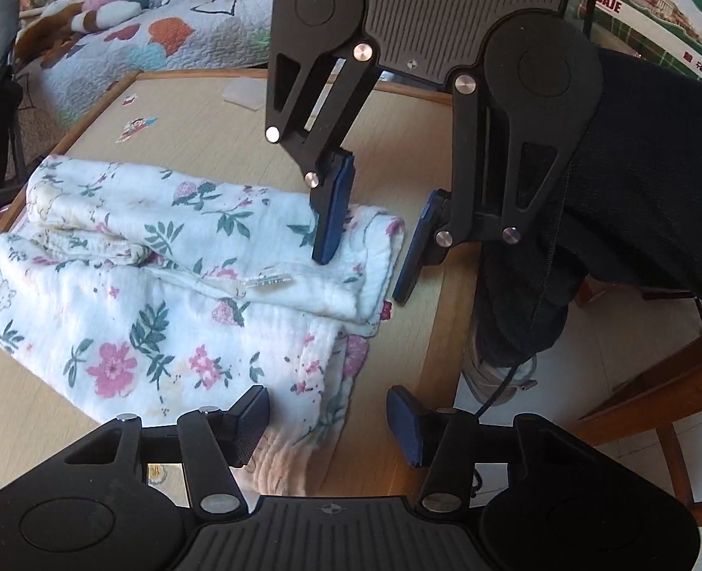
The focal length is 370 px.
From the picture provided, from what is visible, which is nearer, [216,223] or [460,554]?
[460,554]

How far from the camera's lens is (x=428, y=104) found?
281mm

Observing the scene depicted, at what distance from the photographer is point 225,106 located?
0.940 ft

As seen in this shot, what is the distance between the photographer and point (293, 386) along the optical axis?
5.95 inches

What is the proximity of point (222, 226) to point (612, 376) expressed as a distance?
80.4cm

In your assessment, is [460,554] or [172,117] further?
[172,117]

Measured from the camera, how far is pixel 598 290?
0.689m

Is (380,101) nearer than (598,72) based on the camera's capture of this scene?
No

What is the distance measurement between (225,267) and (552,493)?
167mm

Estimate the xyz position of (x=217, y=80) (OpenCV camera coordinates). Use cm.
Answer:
(-12.7, -20.3, 31.3)

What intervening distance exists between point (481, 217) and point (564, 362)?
0.685 m

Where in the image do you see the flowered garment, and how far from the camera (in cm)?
(147, 278), 16.9 cm

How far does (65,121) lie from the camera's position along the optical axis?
0.686 metres

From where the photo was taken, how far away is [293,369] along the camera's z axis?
0.154 metres

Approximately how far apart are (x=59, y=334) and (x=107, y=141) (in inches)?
8.28

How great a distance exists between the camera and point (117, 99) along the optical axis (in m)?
0.317

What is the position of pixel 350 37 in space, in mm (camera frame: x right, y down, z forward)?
(1, -85, 109)

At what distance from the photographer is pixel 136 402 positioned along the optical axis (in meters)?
0.153
